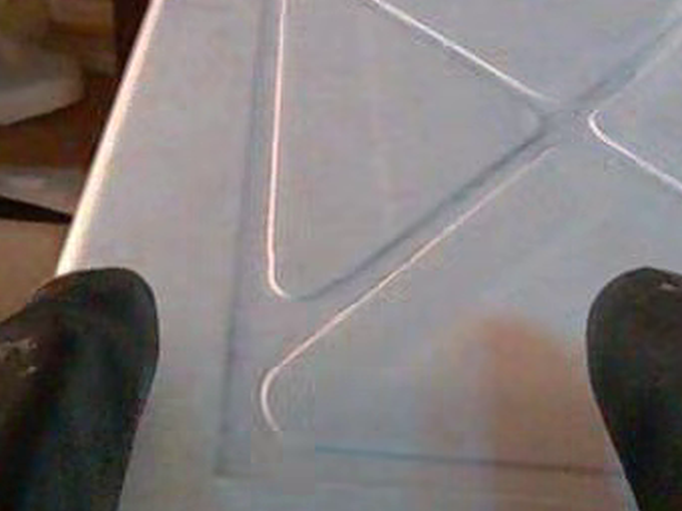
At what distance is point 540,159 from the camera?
17.1 centimetres

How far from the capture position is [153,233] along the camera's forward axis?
137 millimetres

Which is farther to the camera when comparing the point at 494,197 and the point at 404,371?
the point at 494,197

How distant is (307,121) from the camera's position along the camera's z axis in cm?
16.8

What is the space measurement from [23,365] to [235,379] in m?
0.047

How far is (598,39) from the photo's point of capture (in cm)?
22.0

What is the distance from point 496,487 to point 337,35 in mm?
126

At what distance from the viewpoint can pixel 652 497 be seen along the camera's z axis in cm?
8.2

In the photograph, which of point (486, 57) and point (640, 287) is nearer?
point (640, 287)

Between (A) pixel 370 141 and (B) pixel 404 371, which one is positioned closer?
(B) pixel 404 371

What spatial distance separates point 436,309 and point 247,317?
0.100ft

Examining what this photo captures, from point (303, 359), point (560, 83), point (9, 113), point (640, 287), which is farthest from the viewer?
point (9, 113)

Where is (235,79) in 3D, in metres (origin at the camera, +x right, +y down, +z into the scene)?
(-0.023, -0.038, 0.177)

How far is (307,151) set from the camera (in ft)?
0.526

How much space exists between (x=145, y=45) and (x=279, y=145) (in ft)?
0.158

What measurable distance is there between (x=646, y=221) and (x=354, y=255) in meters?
0.061

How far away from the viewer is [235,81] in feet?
0.579

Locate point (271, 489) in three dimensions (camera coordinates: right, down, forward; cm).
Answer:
(-0.9, 3.0, 10.3)

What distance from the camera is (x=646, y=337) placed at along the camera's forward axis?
0.293 feet

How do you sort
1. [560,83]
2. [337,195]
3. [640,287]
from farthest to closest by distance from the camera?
[560,83] → [337,195] → [640,287]

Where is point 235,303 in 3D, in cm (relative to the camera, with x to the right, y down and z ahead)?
(-1.6, 0.8, 12.7)

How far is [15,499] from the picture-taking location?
0.061 meters

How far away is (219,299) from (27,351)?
0.180 ft
